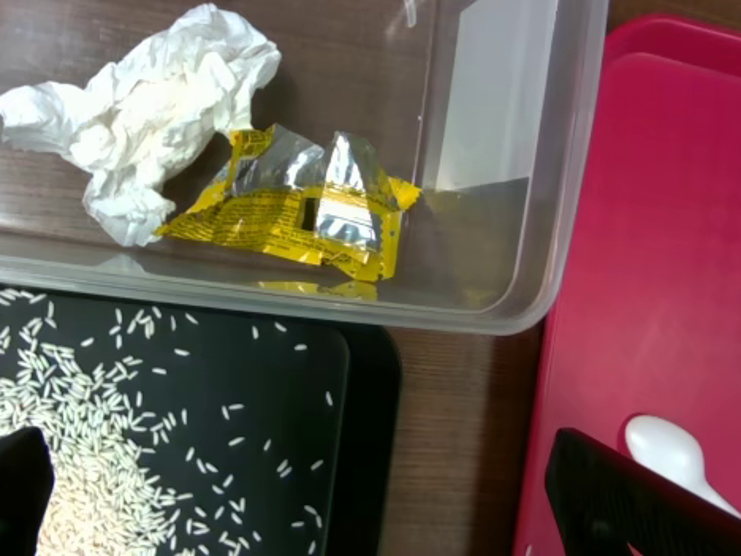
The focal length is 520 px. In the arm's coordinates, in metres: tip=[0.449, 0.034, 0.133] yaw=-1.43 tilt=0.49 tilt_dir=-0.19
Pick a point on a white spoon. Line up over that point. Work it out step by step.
White spoon: at (662, 447)
Where the gripper would land: (248, 349)
Gap right in the picture ≈ 0.218 m
Gap up in the picture ≈ -0.056 m
Picture right, in the arm's axes = (cos(yaw), sin(yaw)) = (cos(-1.43), sin(-1.43)) = (0.140, -0.990)
Picture up, in the arm's axes = (-sin(yaw), cos(yaw)) = (0.990, 0.140)
Move = gap right * picture right + gap up * picture up = 0.218 * (0.140, -0.990) + (-0.056) * (0.990, 0.140) = (-0.025, -0.224) m
New position = tip + move = (0.449, 0.034) + (-0.025, -0.224) = (0.424, -0.190) m
Length of the move = sqrt((-0.025)^2 + (-0.224)^2) = 0.225 m
Lined up before moving (within 0.02 m)? 0.225 >= 0.02, so no
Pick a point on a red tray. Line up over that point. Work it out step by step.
Red tray: at (676, 335)
Where the gripper would land: (248, 349)
Gap right in the picture ≈ 0.234 m
Gap up in the picture ≈ 0.002 m
Picture right, in the arm's axes = (cos(yaw), sin(yaw)) = (cos(-1.43), sin(-1.43)) = (0.140, -0.990)
Picture up, in the arm's axes = (-sin(yaw), cos(yaw)) = (0.990, 0.140)
Move = gap right * picture right + gap up * picture up = 0.234 * (0.140, -0.990) + 0.002 * (0.990, 0.140) = (0.035, -0.231) m
New position = tip + move = (0.449, 0.034) + (0.035, -0.231) = (0.484, -0.197) m
Length of the move = sqrt(0.035^2 + (-0.231)^2) = 0.234 m
Lined up before moving (within 0.02 m)? 0.234 >= 0.02, so no
